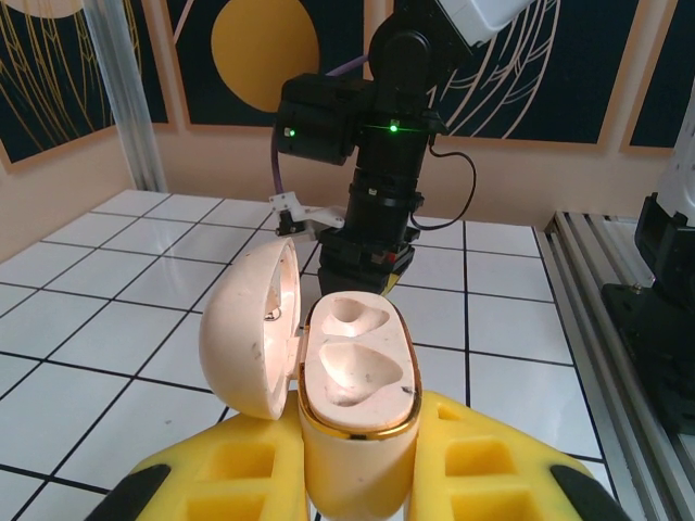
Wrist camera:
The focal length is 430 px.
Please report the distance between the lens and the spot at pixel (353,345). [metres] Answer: about 0.084 metres
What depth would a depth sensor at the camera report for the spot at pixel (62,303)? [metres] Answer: about 0.490 metres
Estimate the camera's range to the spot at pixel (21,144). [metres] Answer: about 0.576 metres
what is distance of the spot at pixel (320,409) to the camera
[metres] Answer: about 0.069 metres
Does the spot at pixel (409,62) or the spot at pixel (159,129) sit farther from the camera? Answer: the spot at pixel (159,129)
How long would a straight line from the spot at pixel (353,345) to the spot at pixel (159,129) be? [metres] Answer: about 0.809 metres
